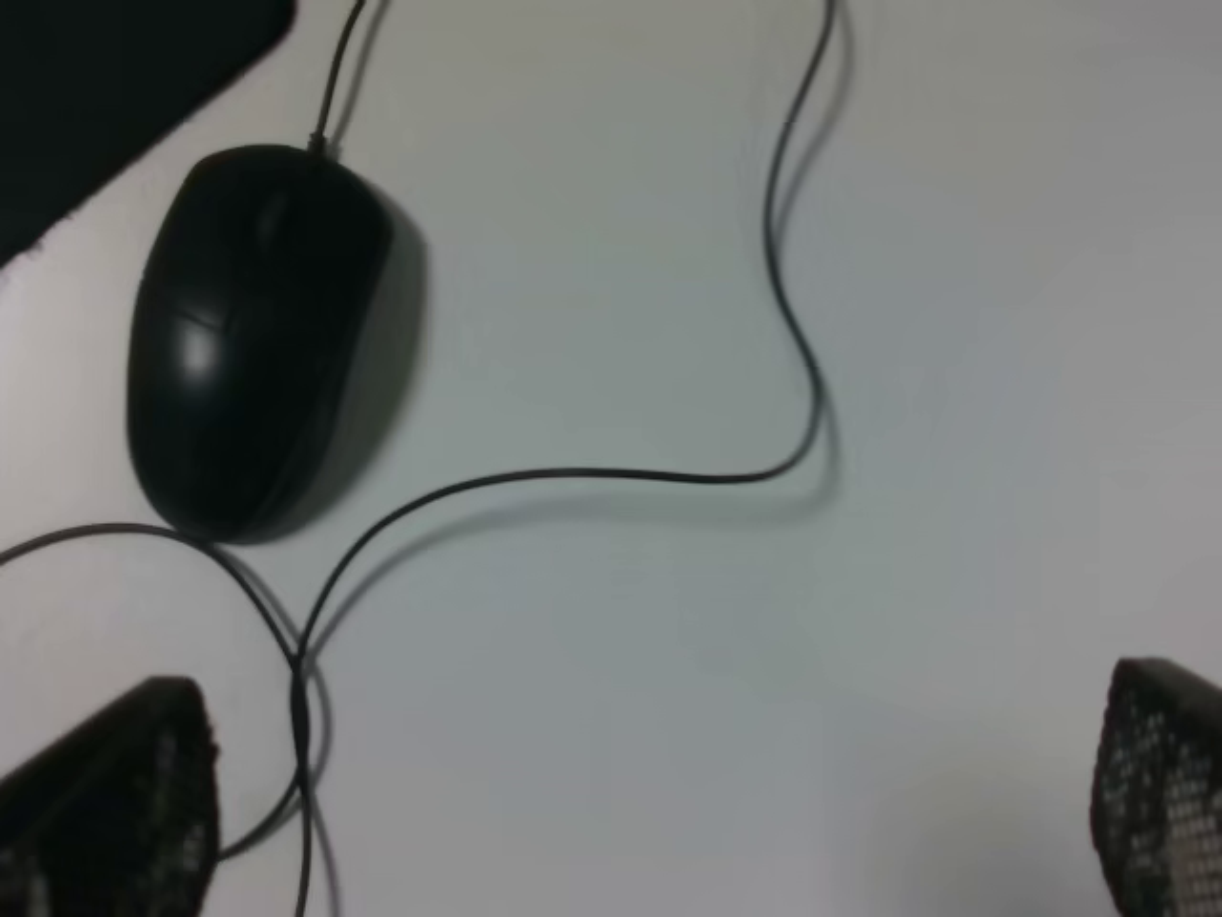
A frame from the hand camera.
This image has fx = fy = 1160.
Can you estimate how long the black mouse at [273, 239] is, in centimetres? Return JSON.
Answer:
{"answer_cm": 11.1}
Tell me how far into the scene the black mouse at [273, 239] sits, measured from the camera. Give it in centimetres. Return JSON.
Answer:
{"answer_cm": 31.9}
